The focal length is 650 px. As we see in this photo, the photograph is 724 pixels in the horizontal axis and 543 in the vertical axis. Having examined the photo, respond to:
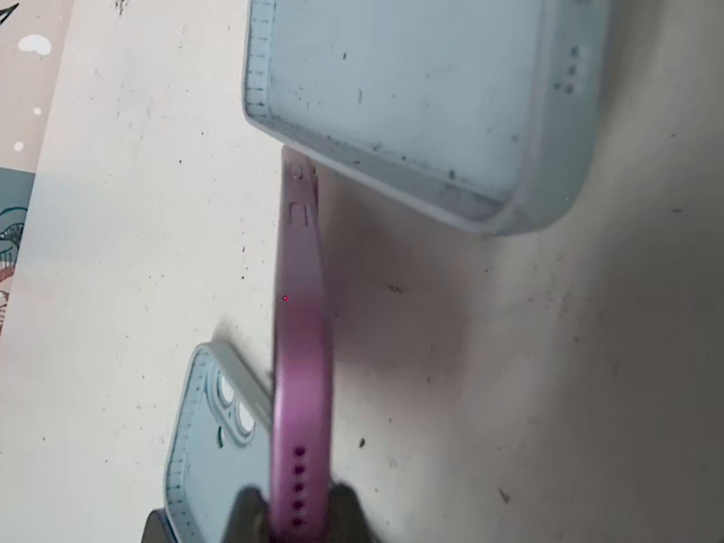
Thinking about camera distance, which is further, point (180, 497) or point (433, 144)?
point (180, 497)

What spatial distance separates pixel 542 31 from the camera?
0.277 feet

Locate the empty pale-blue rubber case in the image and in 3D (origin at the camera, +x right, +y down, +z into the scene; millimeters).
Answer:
[411, 13], at (10, -48, 125)

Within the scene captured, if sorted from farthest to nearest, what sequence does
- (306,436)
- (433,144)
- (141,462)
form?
1. (141,462)
2. (433,144)
3. (306,436)

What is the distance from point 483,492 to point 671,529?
4.5 centimetres

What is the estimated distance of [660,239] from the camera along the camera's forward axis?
0.465ft

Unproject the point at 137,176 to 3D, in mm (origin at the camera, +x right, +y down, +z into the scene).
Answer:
(-134, -53, 369)

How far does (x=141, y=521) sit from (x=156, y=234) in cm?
13.0

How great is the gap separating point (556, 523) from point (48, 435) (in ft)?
1.335

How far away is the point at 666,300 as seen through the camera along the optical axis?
14.1 centimetres

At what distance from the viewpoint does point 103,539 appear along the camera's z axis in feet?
1.207

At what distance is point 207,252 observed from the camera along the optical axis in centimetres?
29.5

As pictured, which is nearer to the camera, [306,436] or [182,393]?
[306,436]

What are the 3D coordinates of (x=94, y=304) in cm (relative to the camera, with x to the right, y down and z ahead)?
(-17.3, 1.8, 41.1)

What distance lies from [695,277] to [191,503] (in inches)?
8.83

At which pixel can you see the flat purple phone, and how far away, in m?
[304, 301], 0.089 m

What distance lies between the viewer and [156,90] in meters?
0.360

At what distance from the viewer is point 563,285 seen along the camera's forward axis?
0.158 metres

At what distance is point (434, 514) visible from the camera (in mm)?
187
